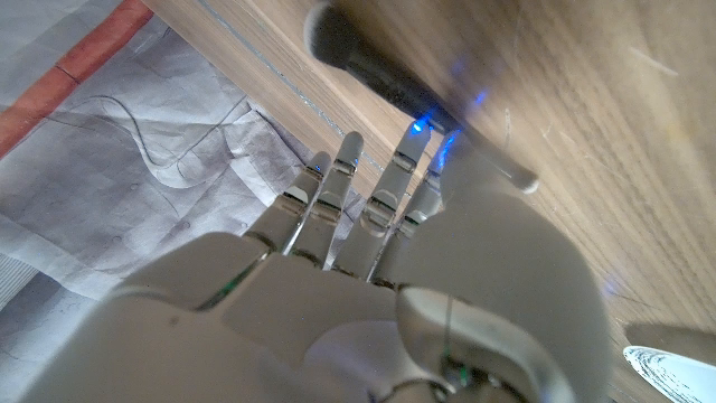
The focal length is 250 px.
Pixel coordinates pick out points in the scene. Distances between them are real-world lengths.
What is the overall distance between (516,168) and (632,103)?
0.207 ft

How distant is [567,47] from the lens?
0.08 m

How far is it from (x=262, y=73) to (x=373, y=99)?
20.0 centimetres

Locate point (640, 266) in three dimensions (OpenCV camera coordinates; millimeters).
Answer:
(164, 31, 147)

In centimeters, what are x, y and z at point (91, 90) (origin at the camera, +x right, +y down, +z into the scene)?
(-46.9, -19.1, 43.0)

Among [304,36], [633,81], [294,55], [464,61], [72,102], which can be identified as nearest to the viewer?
[633,81]

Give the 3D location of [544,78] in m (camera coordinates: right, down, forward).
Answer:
(0.069, -0.046, 0.094)

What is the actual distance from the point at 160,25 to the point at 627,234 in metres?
0.68

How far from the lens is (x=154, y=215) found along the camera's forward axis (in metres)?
0.47

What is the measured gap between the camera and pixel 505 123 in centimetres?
12.5

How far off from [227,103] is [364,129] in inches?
15.03

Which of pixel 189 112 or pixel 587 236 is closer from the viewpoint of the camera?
pixel 587 236

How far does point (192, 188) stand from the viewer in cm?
48.3

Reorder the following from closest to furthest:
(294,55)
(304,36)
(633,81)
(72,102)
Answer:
(633,81) → (304,36) → (294,55) → (72,102)

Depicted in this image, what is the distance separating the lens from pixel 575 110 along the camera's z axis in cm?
9.6

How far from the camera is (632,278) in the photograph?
0.527 ft

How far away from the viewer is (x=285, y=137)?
53.1 centimetres

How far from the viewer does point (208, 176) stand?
0.49 m

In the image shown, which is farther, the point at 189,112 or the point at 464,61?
the point at 189,112

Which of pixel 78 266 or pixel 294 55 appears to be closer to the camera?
pixel 294 55

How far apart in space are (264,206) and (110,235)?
0.26 metres

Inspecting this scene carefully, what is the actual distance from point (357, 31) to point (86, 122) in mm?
561

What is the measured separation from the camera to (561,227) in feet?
0.55
